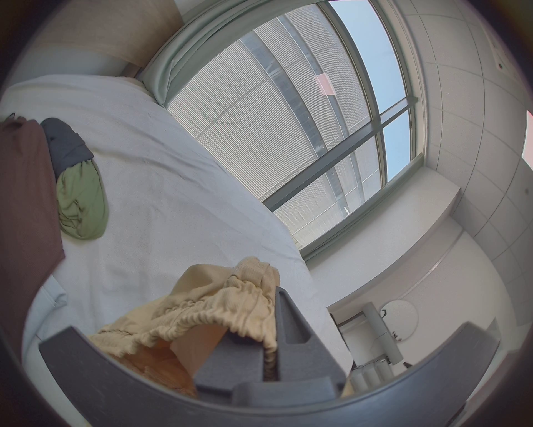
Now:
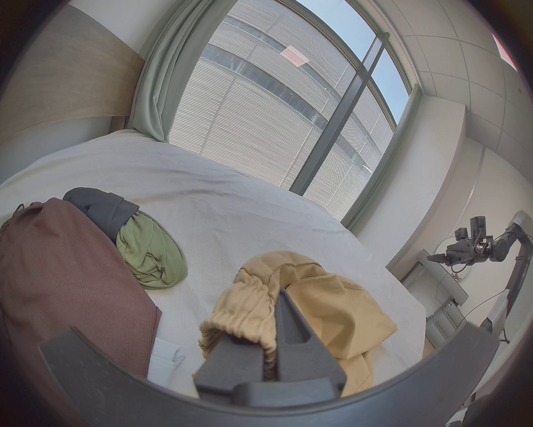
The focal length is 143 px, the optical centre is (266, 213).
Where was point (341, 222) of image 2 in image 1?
[301, 250]
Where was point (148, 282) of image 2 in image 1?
[66, 226]
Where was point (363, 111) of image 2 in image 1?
[363, 157]
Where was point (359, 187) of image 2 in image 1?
[330, 224]
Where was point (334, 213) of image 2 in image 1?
[300, 240]
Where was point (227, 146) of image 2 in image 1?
[221, 135]
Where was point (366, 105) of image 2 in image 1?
[367, 153]
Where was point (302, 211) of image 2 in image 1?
[262, 225]
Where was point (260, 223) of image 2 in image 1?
[206, 219]
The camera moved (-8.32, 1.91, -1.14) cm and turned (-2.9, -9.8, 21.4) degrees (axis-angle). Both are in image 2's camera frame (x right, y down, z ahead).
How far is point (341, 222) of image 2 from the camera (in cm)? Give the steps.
Same point in image 1: (301, 250)
Lens distortion: too large to triangulate
Depth ≈ 187.7 cm
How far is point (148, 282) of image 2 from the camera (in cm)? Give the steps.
Same point in image 1: (66, 226)
Lens distortion: too large to triangulate
Depth ≈ 15.7 cm
